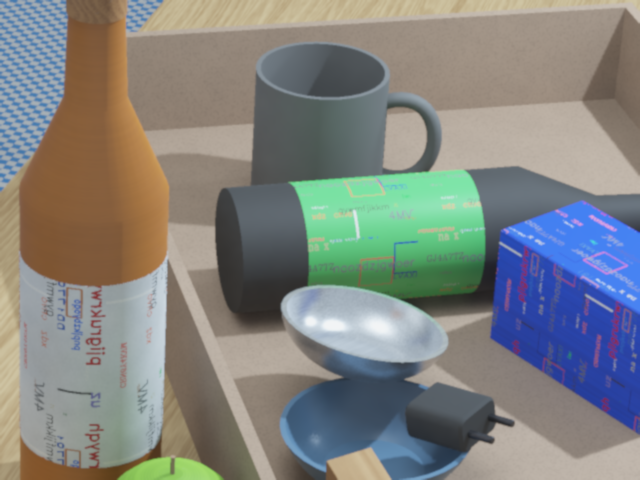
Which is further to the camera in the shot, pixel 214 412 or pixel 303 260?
pixel 303 260

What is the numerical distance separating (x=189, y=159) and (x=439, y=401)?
0.40 m

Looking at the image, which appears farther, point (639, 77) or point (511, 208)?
point (639, 77)

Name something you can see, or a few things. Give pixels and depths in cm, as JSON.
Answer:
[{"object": "mug", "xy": [324, 123], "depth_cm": 162.0}, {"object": "bowl", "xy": [361, 425], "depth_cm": 144.7}]

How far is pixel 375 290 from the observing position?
5.099 ft

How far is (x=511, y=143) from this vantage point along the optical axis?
1785 millimetres

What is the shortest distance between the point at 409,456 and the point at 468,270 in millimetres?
169

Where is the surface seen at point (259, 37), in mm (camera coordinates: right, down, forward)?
(-41, -138, 1758)

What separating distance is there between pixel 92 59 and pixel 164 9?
706 millimetres

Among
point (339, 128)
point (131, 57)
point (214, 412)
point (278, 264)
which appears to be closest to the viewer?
point (214, 412)

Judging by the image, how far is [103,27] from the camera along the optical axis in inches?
49.25

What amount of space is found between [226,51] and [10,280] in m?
0.26

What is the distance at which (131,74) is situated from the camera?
174.7cm

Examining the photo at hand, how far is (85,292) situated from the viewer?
1295 millimetres

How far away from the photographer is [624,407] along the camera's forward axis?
4.833 feet

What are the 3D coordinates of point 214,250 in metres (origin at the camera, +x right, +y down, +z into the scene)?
(-0.067, 0.007, 1.631)

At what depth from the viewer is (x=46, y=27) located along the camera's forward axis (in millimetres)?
3977

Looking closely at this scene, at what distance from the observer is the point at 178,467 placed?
1.30m
